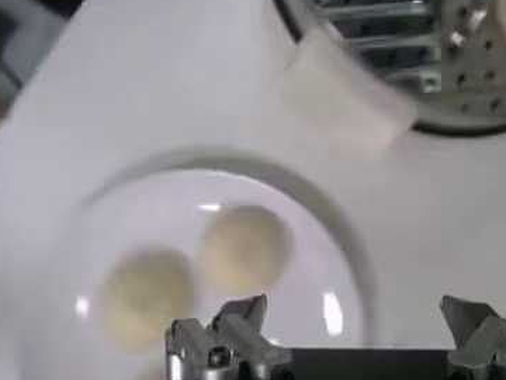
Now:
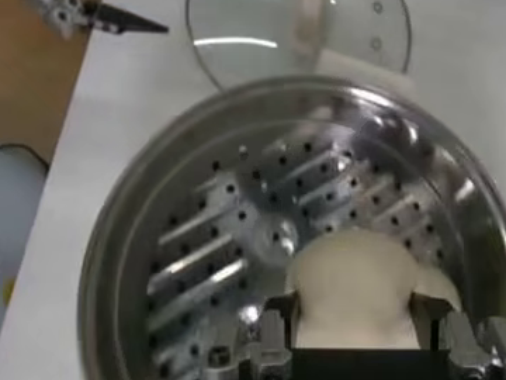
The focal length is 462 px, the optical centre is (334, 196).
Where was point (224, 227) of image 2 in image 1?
out of view
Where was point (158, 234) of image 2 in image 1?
out of view
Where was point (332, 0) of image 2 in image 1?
out of view
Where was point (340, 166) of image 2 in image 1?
out of view
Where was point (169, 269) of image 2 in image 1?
out of view
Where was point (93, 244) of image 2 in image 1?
out of view
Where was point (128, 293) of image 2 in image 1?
out of view
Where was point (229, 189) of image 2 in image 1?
out of view
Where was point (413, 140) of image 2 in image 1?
out of view
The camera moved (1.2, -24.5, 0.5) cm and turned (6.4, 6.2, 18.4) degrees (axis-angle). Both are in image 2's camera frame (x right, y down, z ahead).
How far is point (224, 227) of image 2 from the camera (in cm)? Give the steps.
Same point in image 1: out of view, so can't triangulate
Estimated depth ≈ 36.0 cm
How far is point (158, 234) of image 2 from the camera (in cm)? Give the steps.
Same point in image 1: out of view, so can't triangulate
Estimated depth ≈ 34.7 cm
